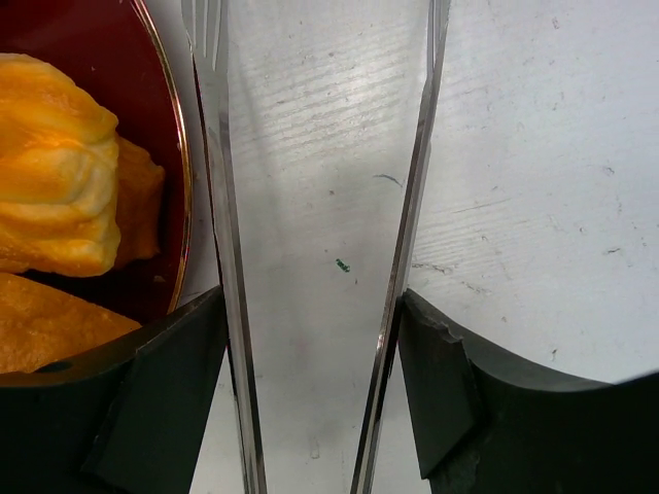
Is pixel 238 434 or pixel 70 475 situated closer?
pixel 70 475

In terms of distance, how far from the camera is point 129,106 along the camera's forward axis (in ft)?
0.57

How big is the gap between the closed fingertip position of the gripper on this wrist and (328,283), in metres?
0.05

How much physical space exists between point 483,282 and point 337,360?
0.08 m

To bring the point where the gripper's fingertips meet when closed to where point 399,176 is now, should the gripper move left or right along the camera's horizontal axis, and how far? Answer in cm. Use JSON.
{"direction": "right", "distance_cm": 3.7}

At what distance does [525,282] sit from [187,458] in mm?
159

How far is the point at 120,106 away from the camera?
175 millimetres

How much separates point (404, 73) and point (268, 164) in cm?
7.1

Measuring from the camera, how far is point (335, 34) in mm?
169

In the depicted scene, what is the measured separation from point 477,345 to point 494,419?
1.21 inches

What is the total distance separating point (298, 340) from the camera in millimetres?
202

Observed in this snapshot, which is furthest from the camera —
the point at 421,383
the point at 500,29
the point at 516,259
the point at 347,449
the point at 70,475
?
the point at 347,449

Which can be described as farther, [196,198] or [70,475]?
[196,198]

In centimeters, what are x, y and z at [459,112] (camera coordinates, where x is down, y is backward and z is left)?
(-6.1, -17.4, -5.6)

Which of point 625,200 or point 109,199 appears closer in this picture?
point 109,199

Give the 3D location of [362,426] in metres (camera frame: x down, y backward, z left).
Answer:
(0.092, -0.212, -0.017)

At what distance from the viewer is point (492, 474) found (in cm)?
6.9

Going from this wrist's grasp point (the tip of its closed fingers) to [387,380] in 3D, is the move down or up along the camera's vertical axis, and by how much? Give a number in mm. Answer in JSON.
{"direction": "down", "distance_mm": 48}

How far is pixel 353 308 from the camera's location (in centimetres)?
19.7

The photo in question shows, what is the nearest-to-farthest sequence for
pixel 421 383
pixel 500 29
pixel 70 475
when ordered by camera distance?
pixel 70 475 → pixel 421 383 → pixel 500 29

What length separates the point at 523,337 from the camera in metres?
0.20

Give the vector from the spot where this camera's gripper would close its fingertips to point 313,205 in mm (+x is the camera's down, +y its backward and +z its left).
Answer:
(-39, -37, 1)

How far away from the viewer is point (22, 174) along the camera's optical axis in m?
0.12

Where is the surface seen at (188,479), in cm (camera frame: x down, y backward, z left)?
(6.2, -10.9, 3.9)

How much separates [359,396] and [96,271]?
13.7 centimetres

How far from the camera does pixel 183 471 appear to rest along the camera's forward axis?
0.10 metres

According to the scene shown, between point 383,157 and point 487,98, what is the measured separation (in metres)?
0.05
